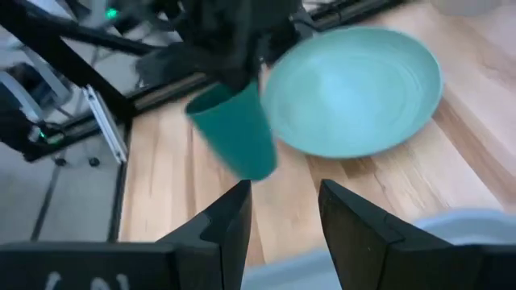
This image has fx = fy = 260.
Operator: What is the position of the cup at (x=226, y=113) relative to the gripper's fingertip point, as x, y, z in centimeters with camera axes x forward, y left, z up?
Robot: (12.3, 4.2, 4.8)
